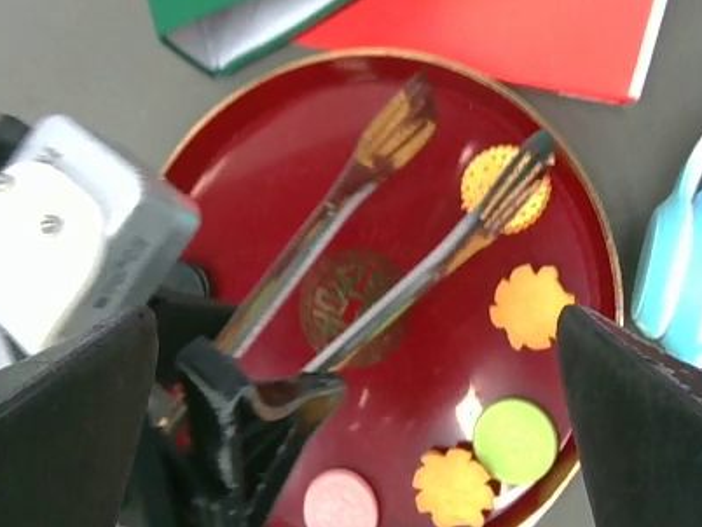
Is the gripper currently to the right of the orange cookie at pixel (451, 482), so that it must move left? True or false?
false

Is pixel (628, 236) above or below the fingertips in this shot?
above

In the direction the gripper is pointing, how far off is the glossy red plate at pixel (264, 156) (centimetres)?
23.8

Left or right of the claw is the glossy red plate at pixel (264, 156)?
left

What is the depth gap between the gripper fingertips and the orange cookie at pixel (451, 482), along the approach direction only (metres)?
0.048

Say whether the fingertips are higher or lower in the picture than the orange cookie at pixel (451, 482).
higher

